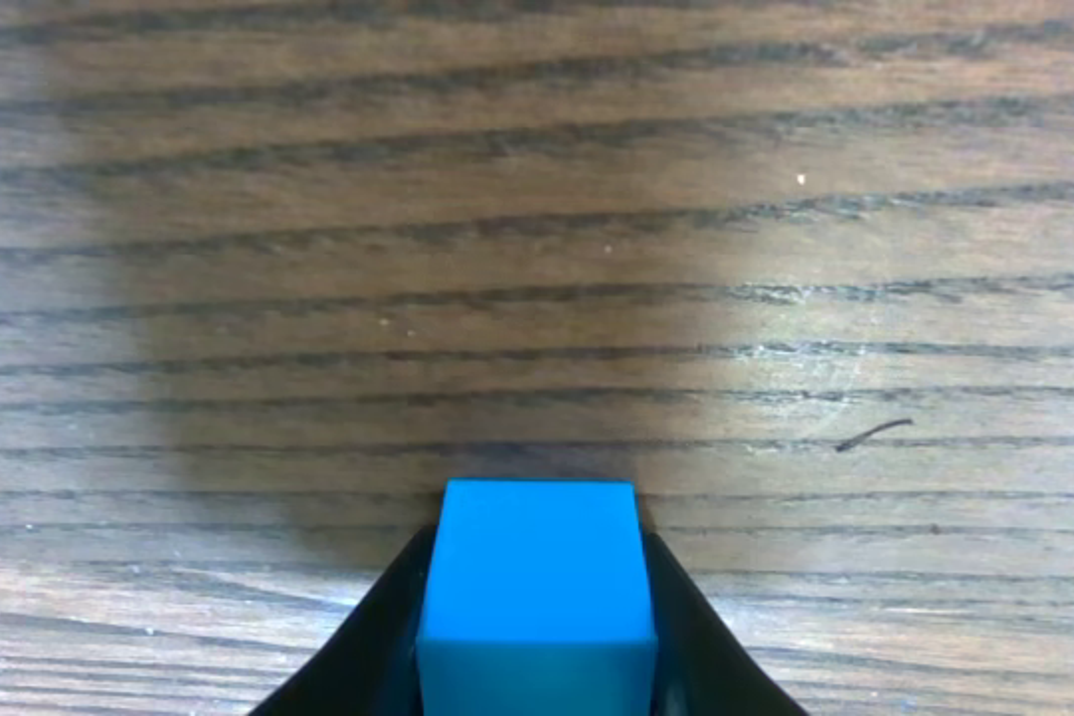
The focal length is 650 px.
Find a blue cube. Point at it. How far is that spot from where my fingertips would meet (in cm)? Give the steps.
Where the fingertips would meet: at (534, 565), depth: about 9.9 cm
Blue cube: at (537, 645), depth: about 6.8 cm
Forward = object depth - fingertip depth = 6.8 - 9.9 = -3.1 cm
Right of the fingertips: about 0.0 cm
Down from the fingertips: about -0.1 cm
Distance = sqrt(forward^2 + right^2 + down^2) = sqrt((-3.1)^2 + 0.0^2 + (-0.1)^2) = 3.1 cm
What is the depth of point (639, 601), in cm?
7.4
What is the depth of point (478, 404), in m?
0.087
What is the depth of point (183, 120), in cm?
7.1
